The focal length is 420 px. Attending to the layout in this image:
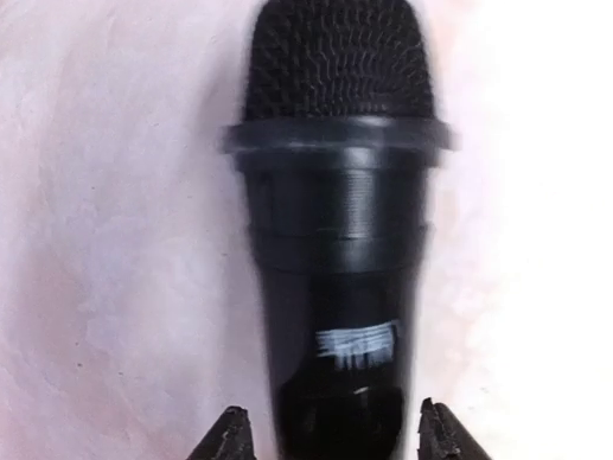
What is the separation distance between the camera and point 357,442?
0.08m

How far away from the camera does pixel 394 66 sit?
75mm

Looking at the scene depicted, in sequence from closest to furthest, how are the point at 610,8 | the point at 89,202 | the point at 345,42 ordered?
the point at 345,42, the point at 610,8, the point at 89,202

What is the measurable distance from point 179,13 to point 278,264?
96 mm

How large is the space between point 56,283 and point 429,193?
14.1 centimetres

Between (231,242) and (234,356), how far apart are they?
38mm

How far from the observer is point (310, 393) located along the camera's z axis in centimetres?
8.1

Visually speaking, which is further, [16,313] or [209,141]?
[16,313]

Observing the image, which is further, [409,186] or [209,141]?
[209,141]

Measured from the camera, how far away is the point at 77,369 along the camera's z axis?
5.87 inches

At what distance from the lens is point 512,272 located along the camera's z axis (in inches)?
4.39

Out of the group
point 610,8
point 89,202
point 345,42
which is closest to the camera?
point 345,42

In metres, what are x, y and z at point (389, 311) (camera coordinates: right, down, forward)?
(0.016, 0.016, 0.079)

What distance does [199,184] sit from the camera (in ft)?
0.42

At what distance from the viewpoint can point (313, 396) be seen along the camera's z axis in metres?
0.08

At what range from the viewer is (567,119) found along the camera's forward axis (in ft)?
0.34

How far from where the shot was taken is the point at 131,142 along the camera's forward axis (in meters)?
0.13

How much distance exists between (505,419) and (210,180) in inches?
4.81

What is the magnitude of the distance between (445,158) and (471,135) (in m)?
0.01

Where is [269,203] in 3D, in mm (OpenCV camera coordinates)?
(-7, -5, 80)

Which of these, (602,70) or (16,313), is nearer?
(602,70)

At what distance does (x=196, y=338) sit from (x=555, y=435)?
0.419 ft

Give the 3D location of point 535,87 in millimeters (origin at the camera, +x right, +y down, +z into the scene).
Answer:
(66, -41, 104)
